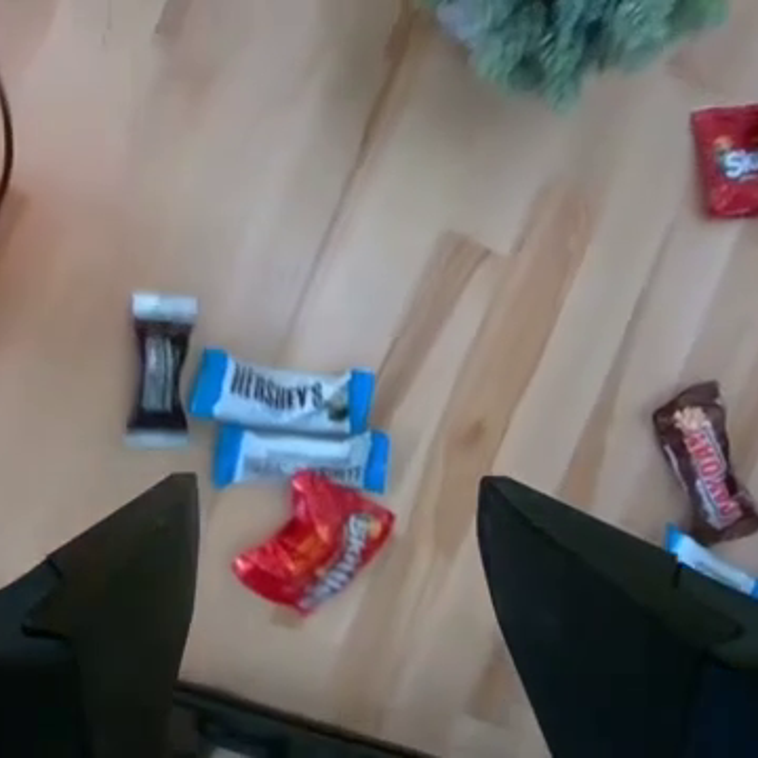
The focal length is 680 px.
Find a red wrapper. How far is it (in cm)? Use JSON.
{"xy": [304, 565], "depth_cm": 34.6}
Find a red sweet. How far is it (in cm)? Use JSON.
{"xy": [752, 186], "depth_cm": 39.9}
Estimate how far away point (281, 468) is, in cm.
34.9
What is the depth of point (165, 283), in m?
0.34
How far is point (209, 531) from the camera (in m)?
0.36
